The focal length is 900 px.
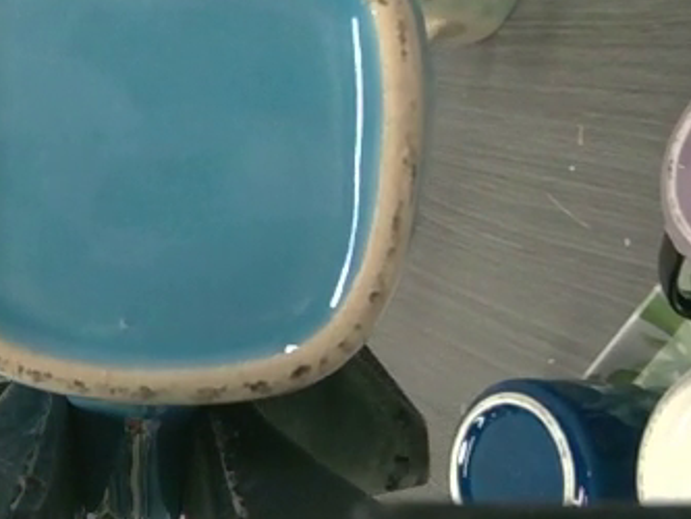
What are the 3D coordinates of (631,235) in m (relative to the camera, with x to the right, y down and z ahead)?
(0.133, -0.012, 0.469)

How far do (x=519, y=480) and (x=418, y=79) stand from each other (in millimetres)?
326

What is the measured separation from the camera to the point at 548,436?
1.226 ft

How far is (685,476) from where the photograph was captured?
0.309 metres

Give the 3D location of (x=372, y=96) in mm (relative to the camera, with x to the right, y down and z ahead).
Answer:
(2, -14, 82)

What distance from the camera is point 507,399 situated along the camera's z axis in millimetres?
393

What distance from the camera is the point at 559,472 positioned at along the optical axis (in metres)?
0.366

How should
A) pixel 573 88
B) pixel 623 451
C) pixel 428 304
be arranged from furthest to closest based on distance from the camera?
pixel 428 304, pixel 573 88, pixel 623 451

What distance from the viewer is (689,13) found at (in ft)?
1.519

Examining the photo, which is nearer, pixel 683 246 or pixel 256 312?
pixel 256 312

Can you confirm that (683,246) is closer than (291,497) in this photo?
No

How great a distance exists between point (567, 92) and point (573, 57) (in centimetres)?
1.9

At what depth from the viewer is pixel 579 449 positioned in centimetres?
36.2

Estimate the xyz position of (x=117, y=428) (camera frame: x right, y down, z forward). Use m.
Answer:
(-0.026, 0.020, 0.101)

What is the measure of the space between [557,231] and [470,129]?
0.327 feet

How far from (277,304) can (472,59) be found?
0.523 m

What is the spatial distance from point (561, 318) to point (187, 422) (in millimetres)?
414

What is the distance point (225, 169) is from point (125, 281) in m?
0.014

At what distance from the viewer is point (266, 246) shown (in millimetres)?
83

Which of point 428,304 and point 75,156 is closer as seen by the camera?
point 75,156

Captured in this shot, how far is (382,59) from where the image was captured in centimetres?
8.1

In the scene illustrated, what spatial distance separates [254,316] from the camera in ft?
0.281

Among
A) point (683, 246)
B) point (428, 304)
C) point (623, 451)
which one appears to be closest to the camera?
point (683, 246)
